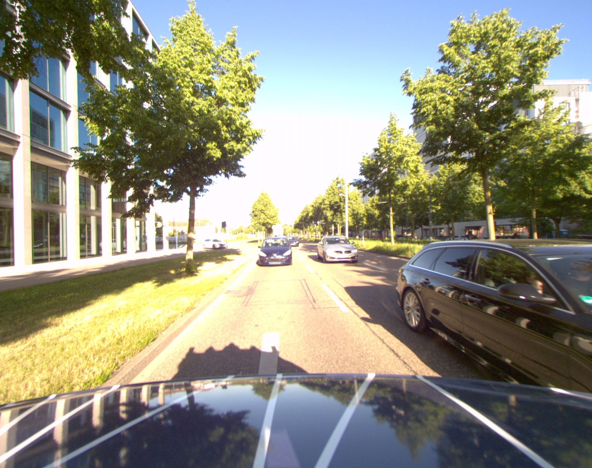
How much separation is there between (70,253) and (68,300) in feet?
49.0

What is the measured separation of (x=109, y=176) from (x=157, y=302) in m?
5.94

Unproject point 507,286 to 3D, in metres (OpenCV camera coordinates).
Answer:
(2.36, 0.59, 3.21)

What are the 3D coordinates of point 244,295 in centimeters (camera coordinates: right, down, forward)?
(-156, 183, 794)

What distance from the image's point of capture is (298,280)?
9.98 metres

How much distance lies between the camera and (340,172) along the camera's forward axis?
4213 cm

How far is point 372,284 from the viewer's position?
904cm

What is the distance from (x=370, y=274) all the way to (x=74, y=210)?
65.8ft

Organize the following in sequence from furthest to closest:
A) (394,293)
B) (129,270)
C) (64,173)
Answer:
(64,173)
(129,270)
(394,293)

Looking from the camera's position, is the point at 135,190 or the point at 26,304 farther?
the point at 135,190

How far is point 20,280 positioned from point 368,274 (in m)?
14.1

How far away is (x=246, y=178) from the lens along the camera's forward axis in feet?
45.3

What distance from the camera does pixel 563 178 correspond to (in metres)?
20.7

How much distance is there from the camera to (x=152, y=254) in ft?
80.6

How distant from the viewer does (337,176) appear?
41.8 m

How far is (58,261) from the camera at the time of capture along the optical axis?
62.4ft

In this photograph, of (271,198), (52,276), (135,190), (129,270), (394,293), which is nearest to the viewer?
(394,293)

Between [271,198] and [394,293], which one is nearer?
[394,293]

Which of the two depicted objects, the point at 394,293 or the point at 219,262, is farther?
the point at 219,262

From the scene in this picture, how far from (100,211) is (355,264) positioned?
23154 millimetres

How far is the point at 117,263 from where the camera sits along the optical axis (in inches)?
687

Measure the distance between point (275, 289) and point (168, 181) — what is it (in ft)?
22.1

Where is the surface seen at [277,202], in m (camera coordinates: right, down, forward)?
(-4.50, -7.16, 61.70)
